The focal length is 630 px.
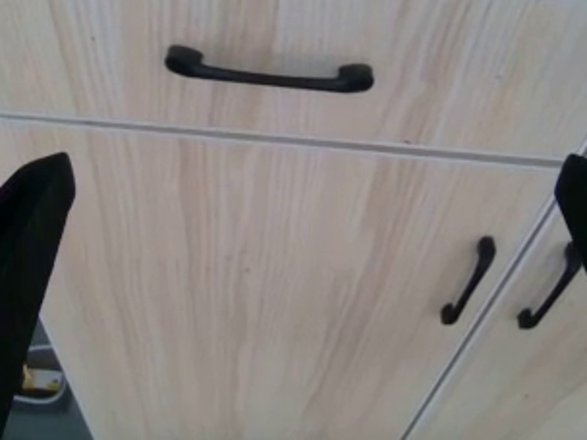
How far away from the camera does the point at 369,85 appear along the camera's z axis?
0.371 m

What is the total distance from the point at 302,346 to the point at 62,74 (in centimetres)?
37.2

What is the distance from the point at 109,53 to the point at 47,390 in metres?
0.869

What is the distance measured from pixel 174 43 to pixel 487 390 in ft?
1.736

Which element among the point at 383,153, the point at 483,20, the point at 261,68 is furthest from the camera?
the point at 383,153

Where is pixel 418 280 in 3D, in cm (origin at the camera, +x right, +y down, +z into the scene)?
(10.5, 5.1, 54.4)

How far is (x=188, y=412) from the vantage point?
80.2 cm

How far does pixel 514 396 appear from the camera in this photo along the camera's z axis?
721 mm

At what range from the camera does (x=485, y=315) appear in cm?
58.5

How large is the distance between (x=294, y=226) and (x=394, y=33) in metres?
0.187

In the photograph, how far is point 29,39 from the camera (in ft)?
1.193

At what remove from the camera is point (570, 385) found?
0.693 m

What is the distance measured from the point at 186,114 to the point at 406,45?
14.4 centimetres

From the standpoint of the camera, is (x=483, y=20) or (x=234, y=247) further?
(x=234, y=247)

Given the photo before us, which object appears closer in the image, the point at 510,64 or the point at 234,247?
the point at 510,64

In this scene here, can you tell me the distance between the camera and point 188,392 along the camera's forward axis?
754mm

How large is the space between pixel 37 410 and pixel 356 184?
851mm

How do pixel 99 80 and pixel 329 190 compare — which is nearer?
pixel 99 80

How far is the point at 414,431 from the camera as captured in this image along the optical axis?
81.4 centimetres

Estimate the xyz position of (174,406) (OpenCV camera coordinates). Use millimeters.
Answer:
(-145, 228, 787)

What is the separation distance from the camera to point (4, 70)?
38.3 cm

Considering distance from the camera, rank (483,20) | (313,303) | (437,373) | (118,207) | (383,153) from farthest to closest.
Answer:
1. (437,373)
2. (313,303)
3. (118,207)
4. (383,153)
5. (483,20)

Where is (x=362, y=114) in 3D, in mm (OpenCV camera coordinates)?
(43, -66, 399)
